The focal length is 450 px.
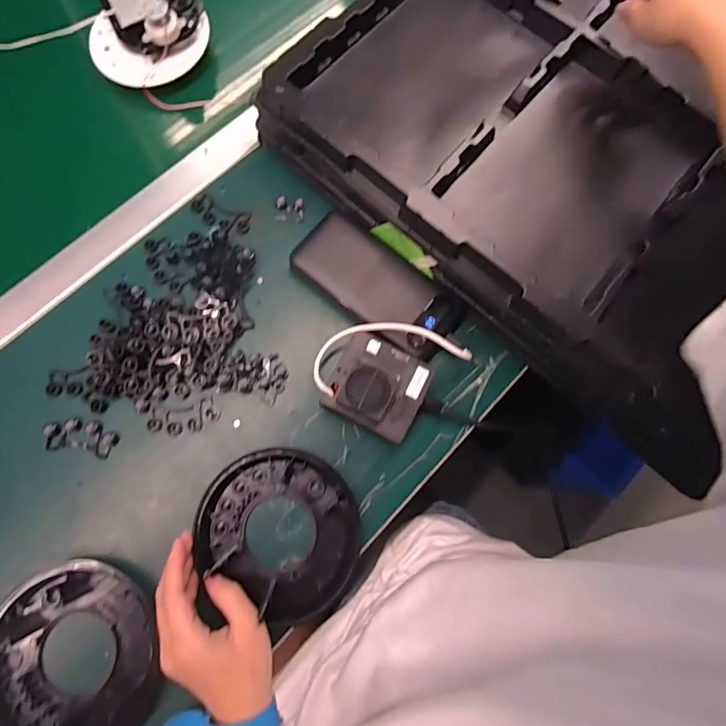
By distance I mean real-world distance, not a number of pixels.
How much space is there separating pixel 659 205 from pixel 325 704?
1.765ft

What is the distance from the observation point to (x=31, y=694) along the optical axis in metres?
0.329

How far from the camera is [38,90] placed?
2.291ft

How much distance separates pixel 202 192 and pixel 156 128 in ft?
2.055

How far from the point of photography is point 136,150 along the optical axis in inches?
34.85

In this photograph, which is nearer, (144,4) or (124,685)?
(124,685)

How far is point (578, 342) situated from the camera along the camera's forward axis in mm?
361

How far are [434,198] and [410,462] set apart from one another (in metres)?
0.225

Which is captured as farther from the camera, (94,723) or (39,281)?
(39,281)

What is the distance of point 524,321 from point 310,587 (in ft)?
0.904

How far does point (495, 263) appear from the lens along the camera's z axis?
0.363 meters

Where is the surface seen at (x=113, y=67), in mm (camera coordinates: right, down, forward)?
(-261, -311, 439)

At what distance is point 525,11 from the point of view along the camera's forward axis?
43.0cm

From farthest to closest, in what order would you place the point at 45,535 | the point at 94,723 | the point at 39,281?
the point at 39,281
the point at 45,535
the point at 94,723

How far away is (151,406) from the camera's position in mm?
388

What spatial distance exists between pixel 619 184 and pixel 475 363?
20.9cm

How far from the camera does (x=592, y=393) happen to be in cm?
39.6

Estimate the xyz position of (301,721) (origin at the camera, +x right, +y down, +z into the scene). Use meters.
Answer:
(-0.058, 0.324, 0.431)

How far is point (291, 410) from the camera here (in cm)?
40.3

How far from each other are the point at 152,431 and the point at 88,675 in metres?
0.180

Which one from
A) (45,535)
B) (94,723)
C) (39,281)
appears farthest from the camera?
(39,281)

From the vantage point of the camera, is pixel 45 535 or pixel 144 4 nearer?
pixel 45 535

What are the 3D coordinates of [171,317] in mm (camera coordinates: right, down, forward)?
(-168, -40, 384)
